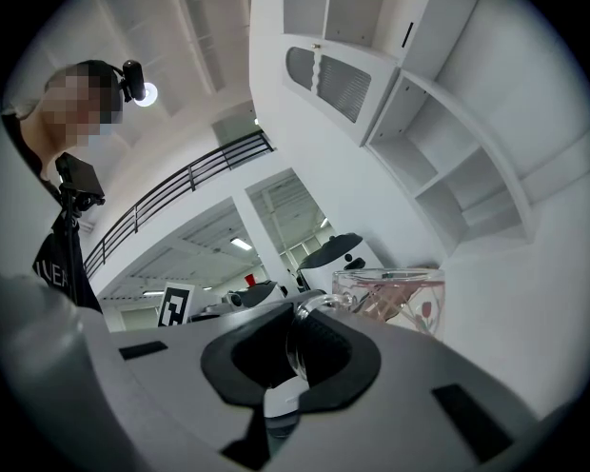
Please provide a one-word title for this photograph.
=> Robotics
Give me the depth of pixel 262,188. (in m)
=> 2.18
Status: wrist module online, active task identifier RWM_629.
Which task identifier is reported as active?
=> The active task identifier is RWM_629.
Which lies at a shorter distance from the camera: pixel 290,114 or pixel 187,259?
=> pixel 290,114
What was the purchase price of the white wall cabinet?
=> Cannot be determined from the photo.
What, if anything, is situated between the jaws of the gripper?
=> A clear, curved, glass-like piece is situated between the black jaws.
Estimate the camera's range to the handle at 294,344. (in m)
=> 0.10
